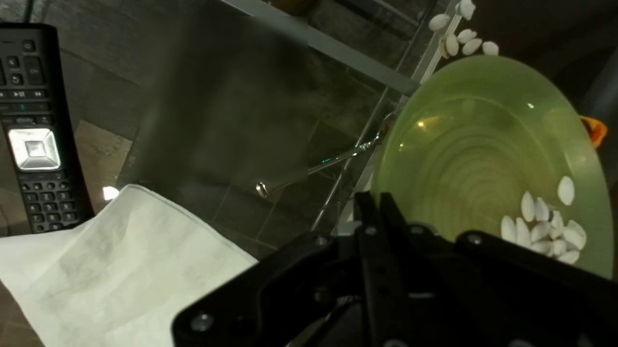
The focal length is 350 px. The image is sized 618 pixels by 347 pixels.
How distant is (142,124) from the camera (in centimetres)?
107.4

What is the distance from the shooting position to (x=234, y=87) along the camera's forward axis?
1068mm

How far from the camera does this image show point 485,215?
20.5 centimetres

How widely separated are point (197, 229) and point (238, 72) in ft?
2.596

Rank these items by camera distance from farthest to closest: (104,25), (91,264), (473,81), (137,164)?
(137,164) → (104,25) → (91,264) → (473,81)

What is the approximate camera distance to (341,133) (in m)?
1.162

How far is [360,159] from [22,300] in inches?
38.15

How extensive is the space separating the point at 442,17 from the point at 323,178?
2.934 ft

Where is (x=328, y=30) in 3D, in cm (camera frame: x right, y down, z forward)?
(5.2, -43.5, 105.5)

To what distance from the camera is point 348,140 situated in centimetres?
117.1

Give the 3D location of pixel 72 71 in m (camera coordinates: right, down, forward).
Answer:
(-0.677, -0.296, 1.006)

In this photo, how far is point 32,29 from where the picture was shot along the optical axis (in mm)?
268

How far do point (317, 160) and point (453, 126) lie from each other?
985 millimetres

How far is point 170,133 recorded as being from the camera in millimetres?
1093

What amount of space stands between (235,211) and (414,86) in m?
0.949

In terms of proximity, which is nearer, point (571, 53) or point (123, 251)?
point (123, 251)

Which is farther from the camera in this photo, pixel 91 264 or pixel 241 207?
pixel 241 207

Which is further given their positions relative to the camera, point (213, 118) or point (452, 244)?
point (213, 118)

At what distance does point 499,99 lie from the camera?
0.667ft

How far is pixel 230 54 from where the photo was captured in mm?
1035

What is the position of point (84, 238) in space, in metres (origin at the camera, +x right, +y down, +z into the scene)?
(-0.205, 0.057, 0.321)

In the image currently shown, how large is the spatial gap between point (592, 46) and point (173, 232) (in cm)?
65.1

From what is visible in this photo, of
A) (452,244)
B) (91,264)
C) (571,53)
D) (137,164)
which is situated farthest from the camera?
(137,164)
